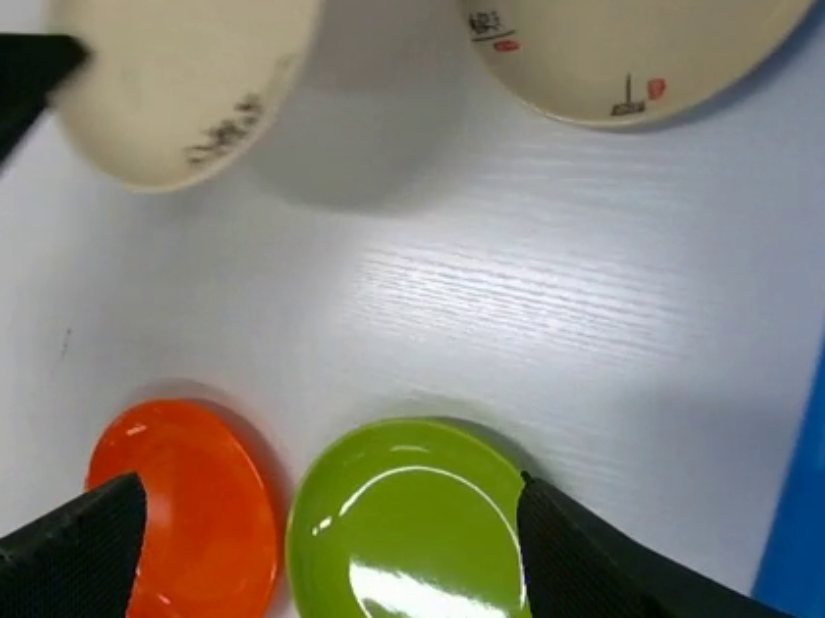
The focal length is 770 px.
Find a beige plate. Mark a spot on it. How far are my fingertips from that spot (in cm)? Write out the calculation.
Where the fingertips would meet: at (328, 491), depth ~ 14.9 cm
Beige plate: at (609, 26), depth ~ 31.7 cm
Forward = object depth - fingertip depth = 31.7 - 14.9 = 16.8 cm
Right of the fingertips ~ 11.0 cm
Down from the fingertips ~ -17.1 cm
Distance = sqrt(forward**2 + right**2 + down**2) = sqrt(16.8**2 + 11.0**2 + (-17.1)**2) = 26.4 cm
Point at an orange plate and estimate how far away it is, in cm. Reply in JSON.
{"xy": [209, 569], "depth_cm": 45.0}
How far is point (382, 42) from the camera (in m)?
0.370
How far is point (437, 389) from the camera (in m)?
0.374
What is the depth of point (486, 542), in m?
0.361
